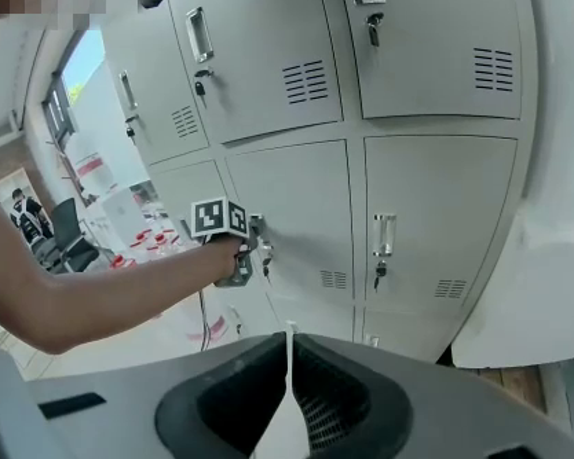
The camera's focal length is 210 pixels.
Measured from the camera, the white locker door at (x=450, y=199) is 12 inches away.
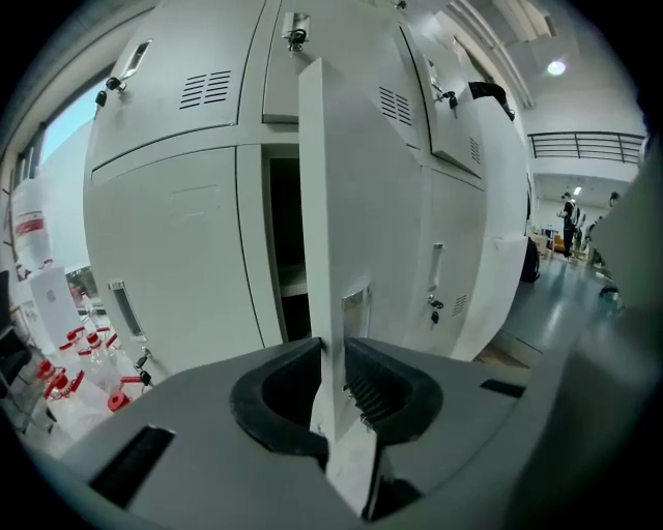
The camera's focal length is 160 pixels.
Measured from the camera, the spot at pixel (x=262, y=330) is 9 inches away.
